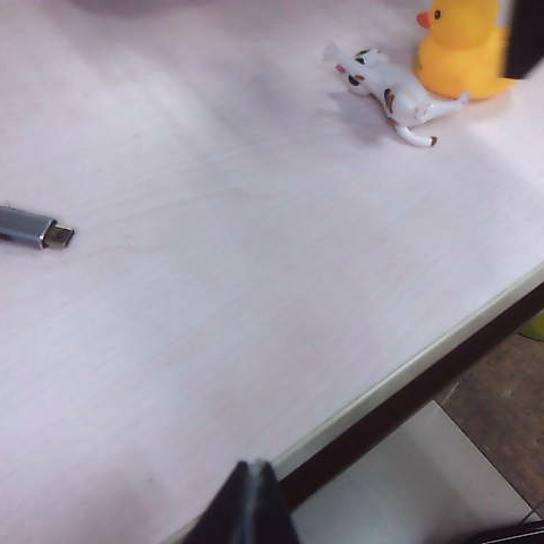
Along the approach axis, how far is the metal plug near x=19, y=224 ahead of the jaws?
a: 164 millimetres
b: 95 millimetres
c: 283 millimetres
Answer:
b
Across and up/down, how far is the metal plug near x=19, y=224 from where the TCP is pointing?
a: 88 millimetres to the left / 9 millimetres up
b: 88 millimetres to the right / 9 millimetres up
Answer:
a
